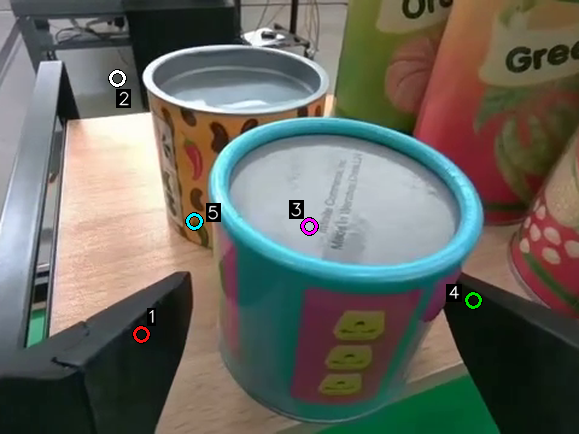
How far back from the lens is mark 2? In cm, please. 265.0
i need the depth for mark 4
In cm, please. 9.3
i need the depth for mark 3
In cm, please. 8.2
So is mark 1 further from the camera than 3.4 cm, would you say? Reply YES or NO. YES
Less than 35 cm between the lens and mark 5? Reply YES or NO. YES
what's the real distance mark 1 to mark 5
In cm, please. 7.1
